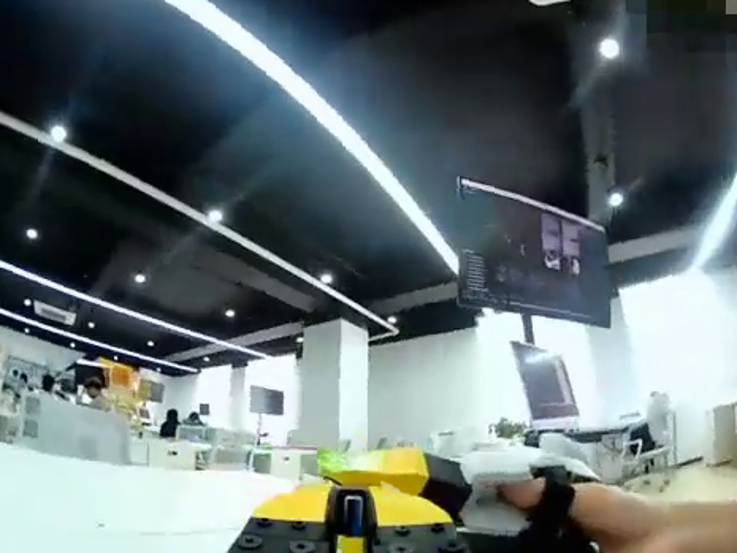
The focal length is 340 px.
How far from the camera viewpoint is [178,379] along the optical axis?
18.642 feet

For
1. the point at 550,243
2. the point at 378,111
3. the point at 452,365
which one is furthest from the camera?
the point at 452,365

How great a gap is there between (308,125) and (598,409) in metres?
4.648

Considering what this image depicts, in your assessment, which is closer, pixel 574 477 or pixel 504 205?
pixel 574 477

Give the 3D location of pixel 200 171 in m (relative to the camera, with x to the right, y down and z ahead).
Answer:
(-1.462, -0.984, 2.612)

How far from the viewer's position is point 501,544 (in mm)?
108

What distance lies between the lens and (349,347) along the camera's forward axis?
463.6cm

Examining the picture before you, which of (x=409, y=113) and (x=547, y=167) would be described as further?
(x=547, y=167)

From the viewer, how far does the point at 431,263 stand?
4.041 metres

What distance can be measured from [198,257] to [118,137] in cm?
183.8

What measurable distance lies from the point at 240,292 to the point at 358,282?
1.693 metres

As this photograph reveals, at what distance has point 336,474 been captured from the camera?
0.427 feet

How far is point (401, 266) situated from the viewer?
4.109 m

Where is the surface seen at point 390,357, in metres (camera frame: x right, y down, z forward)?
(0.391, 1.378, 5.609)

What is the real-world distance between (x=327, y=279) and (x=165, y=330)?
353.9 centimetres

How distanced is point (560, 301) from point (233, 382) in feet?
21.358

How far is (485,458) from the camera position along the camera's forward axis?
137 mm

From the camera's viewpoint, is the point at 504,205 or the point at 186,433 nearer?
the point at 504,205

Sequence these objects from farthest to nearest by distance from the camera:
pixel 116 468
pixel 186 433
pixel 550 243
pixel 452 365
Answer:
pixel 452 365, pixel 186 433, pixel 550 243, pixel 116 468

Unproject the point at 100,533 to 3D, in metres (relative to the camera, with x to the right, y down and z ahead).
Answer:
(-0.313, 0.287, 0.201)

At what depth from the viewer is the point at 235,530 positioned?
353mm

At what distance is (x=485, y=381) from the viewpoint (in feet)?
14.871

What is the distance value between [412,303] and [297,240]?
6.174ft
